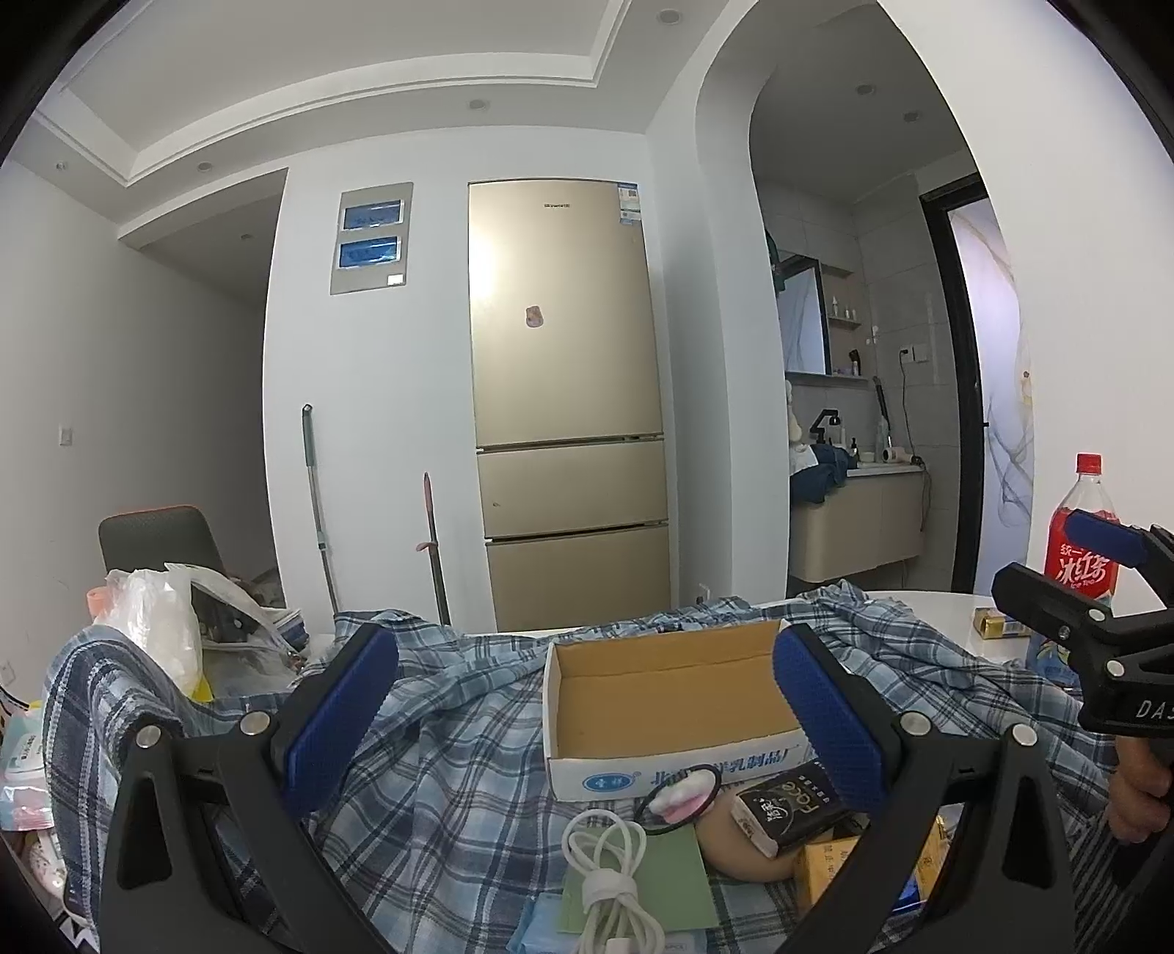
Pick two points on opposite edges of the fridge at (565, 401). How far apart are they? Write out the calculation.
Actual size ~ 51.7 cm
Edges: (474, 409), (658, 394)
Size in the image = sqrt((658 - 474)**2 + (409 - 394)**2) = 185 px
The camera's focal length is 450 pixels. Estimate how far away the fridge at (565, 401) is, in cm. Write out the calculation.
Depth = focal length * actual size / size in the image = 450 * 51.7 / 185 = 125.8 cm
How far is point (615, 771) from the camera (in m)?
0.239
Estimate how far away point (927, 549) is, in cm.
175.5
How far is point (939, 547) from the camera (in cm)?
168.1
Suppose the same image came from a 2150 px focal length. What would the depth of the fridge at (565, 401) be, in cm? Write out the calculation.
Depth = focal length * actual size / size in the image = 2150 * 51.7 / 185 = 600.8 cm
